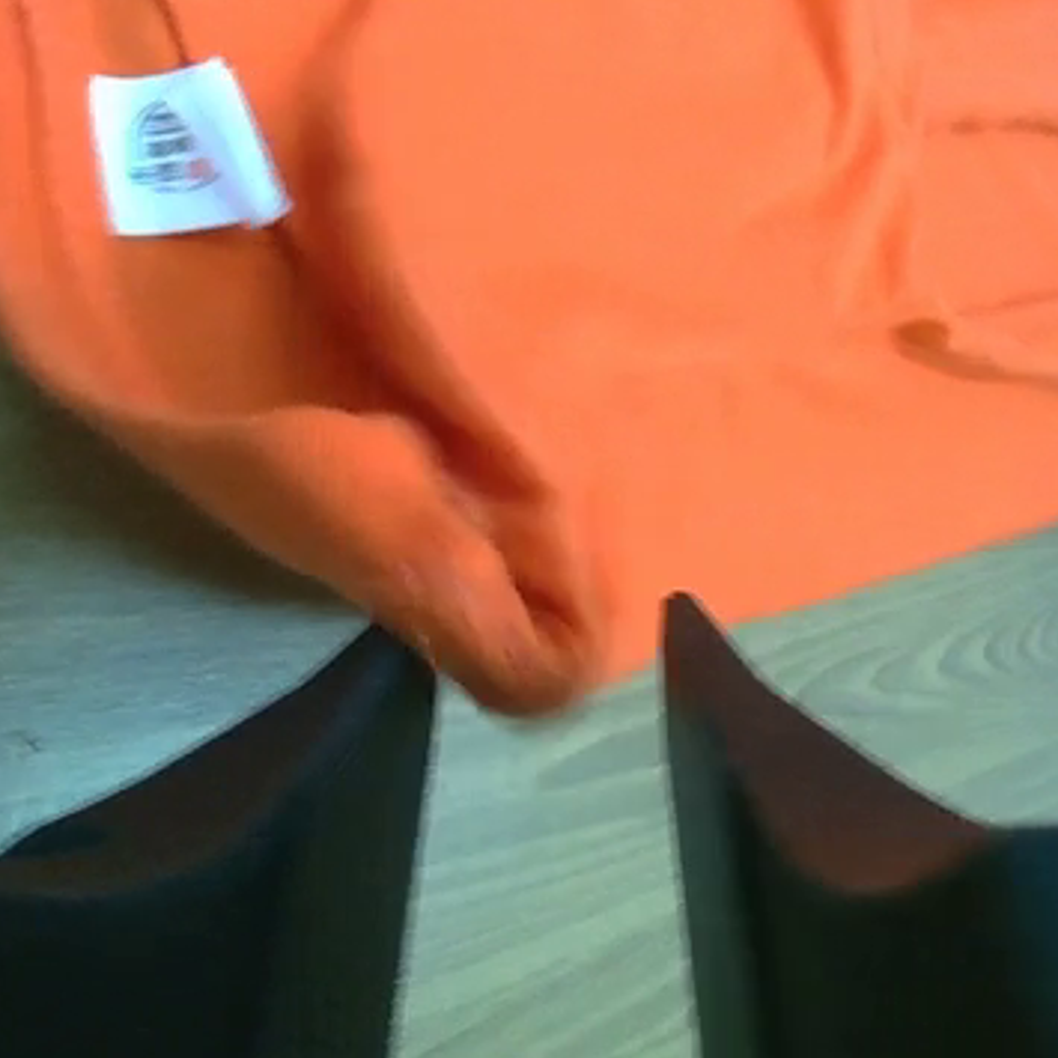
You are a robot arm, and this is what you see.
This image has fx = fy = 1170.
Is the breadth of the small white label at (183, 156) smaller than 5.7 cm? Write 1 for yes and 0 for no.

1

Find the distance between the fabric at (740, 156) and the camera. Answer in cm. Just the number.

29.4

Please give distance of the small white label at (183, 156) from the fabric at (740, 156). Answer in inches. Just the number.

6.1

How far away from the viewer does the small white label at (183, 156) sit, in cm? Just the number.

17.9

